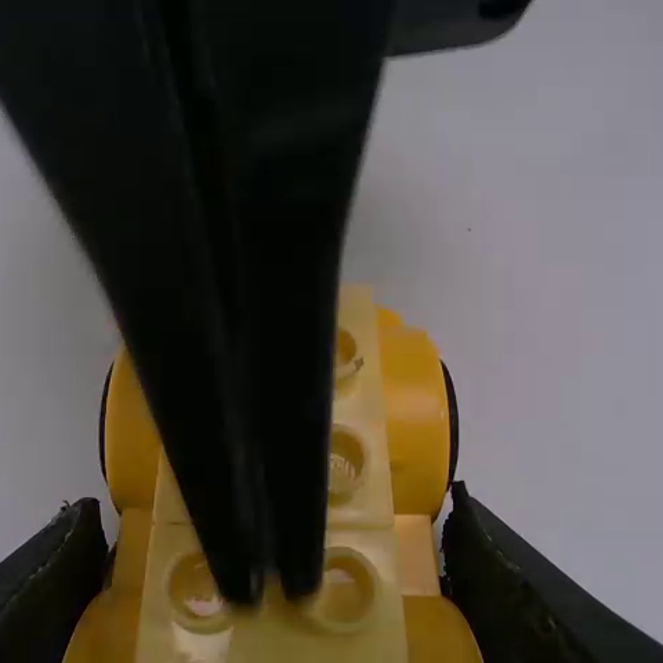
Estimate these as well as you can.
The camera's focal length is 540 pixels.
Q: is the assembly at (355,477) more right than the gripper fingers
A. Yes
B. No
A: A
